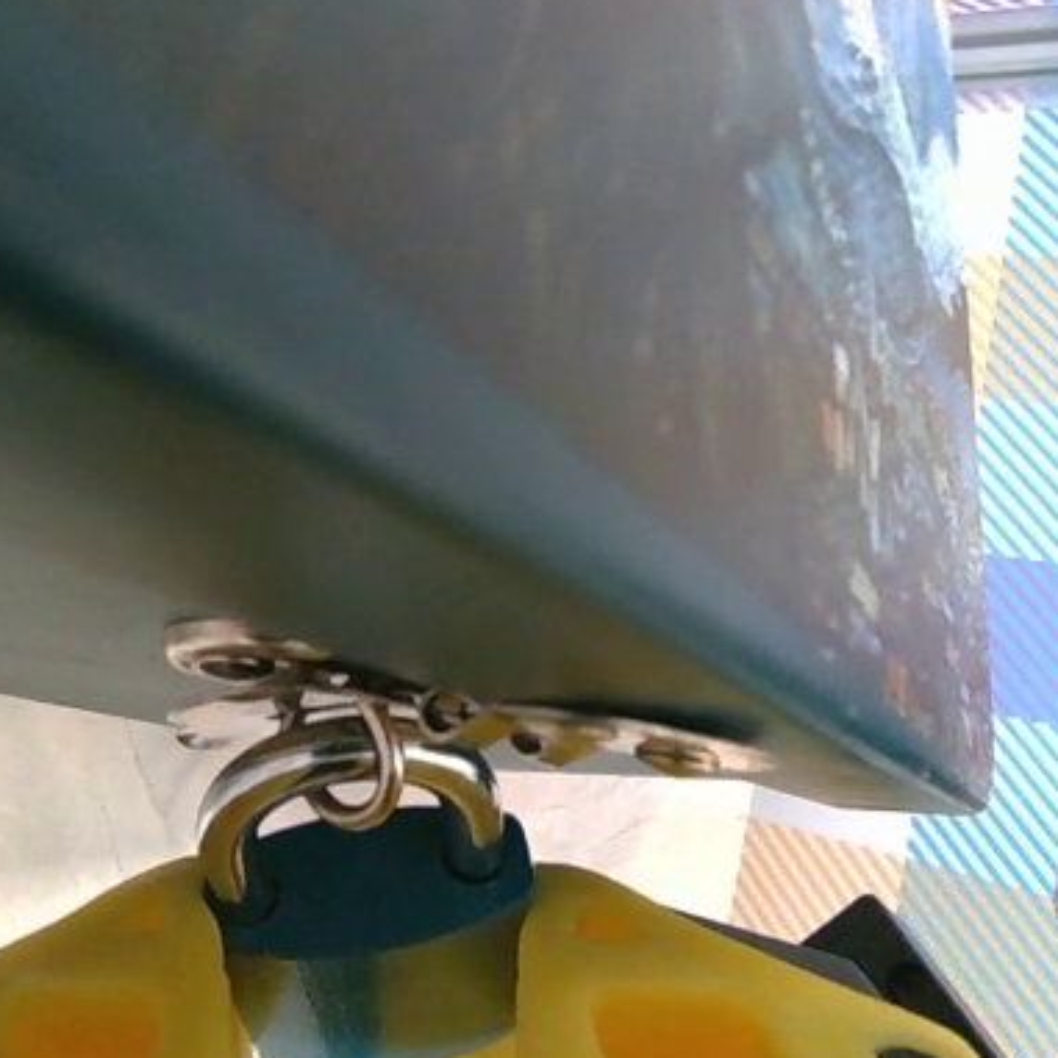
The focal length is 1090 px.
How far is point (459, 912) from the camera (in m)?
0.080
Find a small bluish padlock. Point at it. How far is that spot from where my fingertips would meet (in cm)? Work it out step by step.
Where the fingertips would meet: pixel (379, 932), depth: about 9.3 cm
Small bluish padlock: pixel (370, 939), depth: about 7.7 cm
Forward = object depth - fingertip depth = 7.7 - 9.3 = -1.6 cm
Right of the fingertips: about -0.1 cm
Down from the fingertips: about -0.5 cm
Distance = sqrt(forward^2 + right^2 + down^2) = sqrt((-1.6)^2 + (-0.1)^2 + (-0.5)^2) = 1.7 cm
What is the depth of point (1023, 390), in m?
0.618
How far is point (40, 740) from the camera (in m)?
0.150
